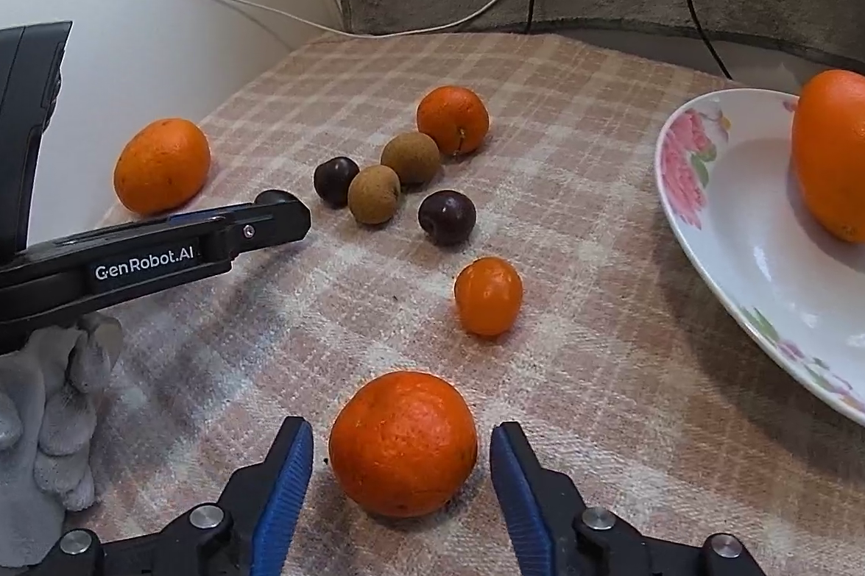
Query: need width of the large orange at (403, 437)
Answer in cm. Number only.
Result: 3.6
